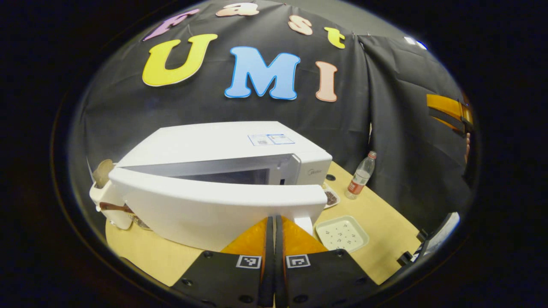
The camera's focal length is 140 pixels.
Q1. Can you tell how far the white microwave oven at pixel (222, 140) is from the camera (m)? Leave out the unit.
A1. 0.266

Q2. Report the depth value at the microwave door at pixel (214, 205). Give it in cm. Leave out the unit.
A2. 11.6

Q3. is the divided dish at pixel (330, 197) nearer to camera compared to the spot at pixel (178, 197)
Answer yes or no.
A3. no

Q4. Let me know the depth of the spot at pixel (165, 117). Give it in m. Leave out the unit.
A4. 0.410

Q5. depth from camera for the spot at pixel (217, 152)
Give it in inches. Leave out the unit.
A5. 8.4

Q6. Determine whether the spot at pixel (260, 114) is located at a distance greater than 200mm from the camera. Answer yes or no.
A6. yes

